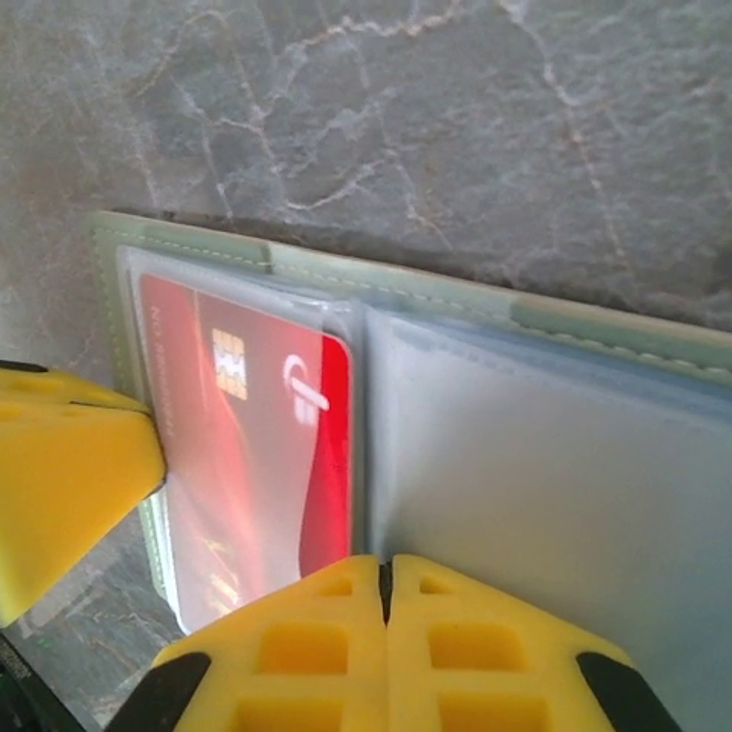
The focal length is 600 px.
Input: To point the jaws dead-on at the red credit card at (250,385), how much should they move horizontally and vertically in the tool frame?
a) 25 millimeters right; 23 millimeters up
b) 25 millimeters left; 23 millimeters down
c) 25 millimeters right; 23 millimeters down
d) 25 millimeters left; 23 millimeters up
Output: d
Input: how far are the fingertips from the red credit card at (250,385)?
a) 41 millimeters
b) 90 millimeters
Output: a
